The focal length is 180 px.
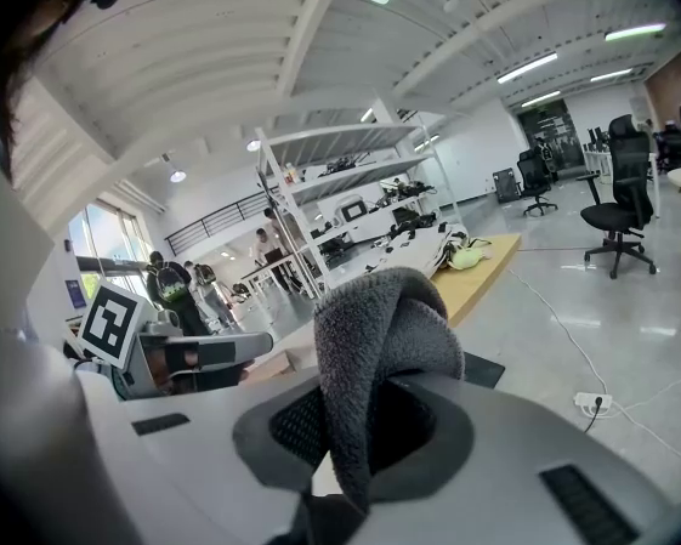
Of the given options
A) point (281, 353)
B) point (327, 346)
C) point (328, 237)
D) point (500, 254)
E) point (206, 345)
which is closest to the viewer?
point (327, 346)

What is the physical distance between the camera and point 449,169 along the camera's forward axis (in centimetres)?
461.3

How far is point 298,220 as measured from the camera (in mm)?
1305

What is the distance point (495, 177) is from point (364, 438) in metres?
6.11

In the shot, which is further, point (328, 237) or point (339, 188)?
point (339, 188)

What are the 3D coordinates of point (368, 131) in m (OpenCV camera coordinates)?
(0.271, -1.509, 1.670)

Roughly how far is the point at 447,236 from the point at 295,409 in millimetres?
729

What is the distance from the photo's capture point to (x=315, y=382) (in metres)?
0.08

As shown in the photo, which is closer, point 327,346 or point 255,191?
point 327,346

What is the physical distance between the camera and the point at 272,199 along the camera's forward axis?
1.71 metres

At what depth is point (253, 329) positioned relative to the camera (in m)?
2.63

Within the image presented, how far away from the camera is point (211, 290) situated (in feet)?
12.67

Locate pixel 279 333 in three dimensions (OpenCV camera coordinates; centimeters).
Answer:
(-71.4, 70.4, 205.7)

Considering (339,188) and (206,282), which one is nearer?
(339,188)

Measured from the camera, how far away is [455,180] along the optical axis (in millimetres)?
4626

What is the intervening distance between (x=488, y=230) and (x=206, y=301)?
602.7 centimetres

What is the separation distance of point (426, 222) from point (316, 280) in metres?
1.47

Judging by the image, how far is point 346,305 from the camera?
0.07 m

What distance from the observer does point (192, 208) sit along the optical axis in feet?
17.08

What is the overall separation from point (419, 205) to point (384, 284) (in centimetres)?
297.1

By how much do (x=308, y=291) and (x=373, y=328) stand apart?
278.8cm

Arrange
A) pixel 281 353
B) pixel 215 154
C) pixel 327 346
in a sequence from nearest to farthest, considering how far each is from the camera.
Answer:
1. pixel 327 346
2. pixel 281 353
3. pixel 215 154

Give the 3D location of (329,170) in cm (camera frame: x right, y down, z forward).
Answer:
(-10.7, -89.6, 150.1)
